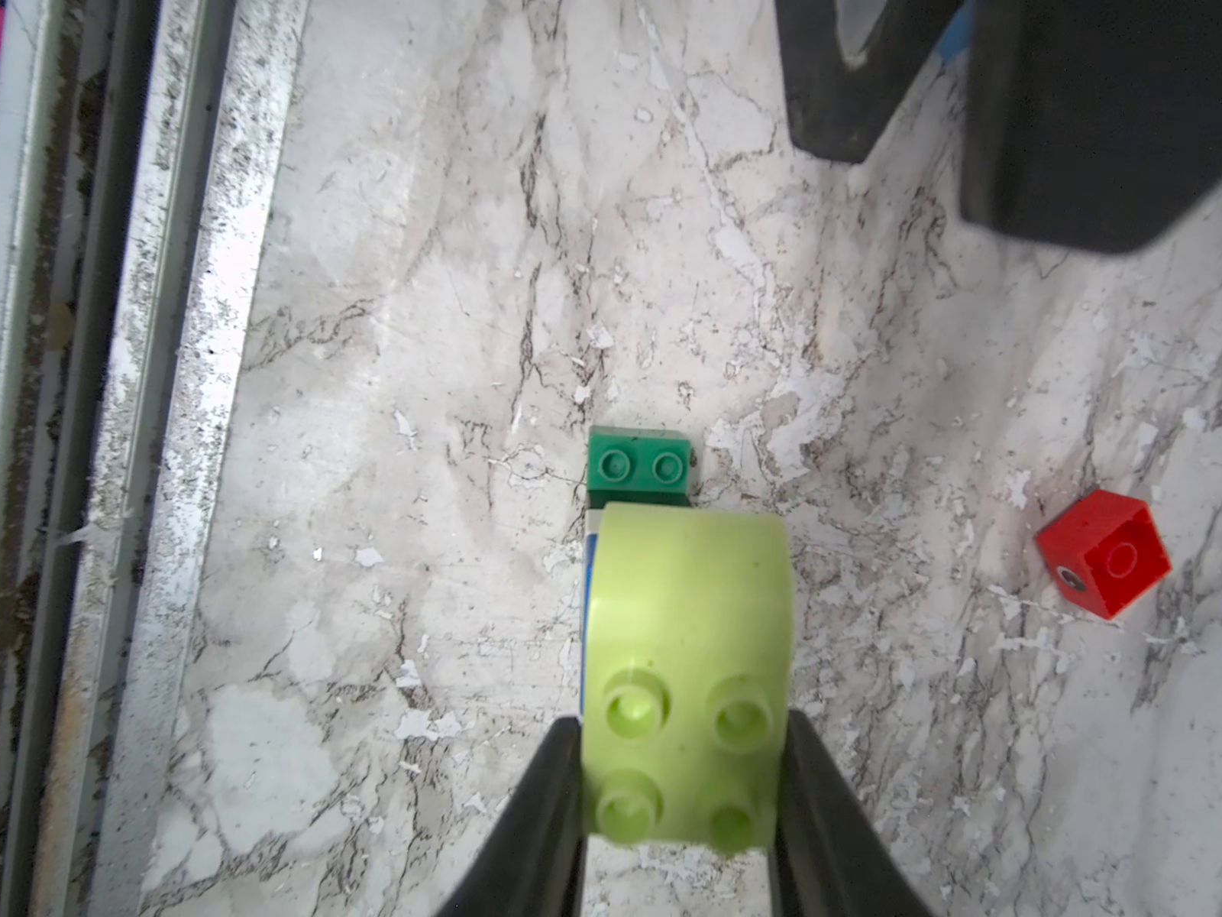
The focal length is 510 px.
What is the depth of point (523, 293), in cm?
16.3
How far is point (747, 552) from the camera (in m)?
0.081
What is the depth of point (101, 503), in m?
0.169
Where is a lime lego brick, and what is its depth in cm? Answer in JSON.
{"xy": [688, 632], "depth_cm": 7.5}
